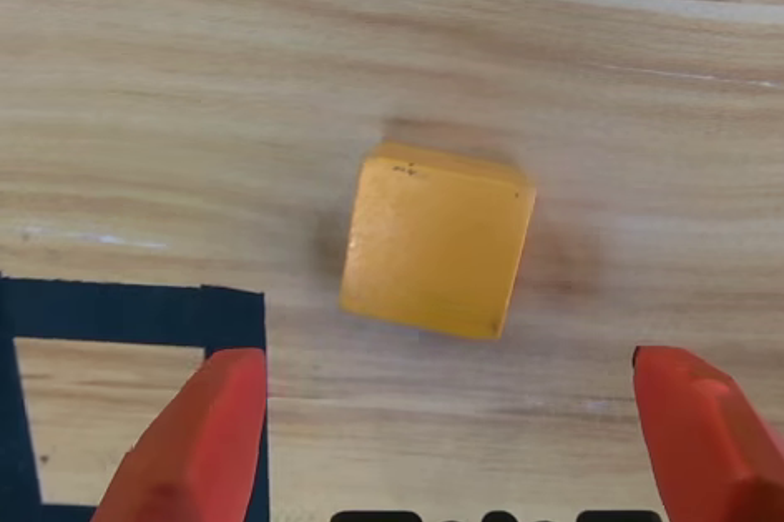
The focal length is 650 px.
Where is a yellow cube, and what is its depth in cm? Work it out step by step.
Location: (442, 218)
Edge pixels: (352, 223), (518, 257)
Span in the image = sqrt((518 - 352)**2 + (257 - 223)**2) = 169 px
Actual span ~ 3.9 cm
Depth = focal length * actual span / span in the image = 650 * 3.9 / 169 = 15.0 cm
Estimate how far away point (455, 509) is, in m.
0.22
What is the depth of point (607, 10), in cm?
16.8
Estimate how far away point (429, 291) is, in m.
0.16
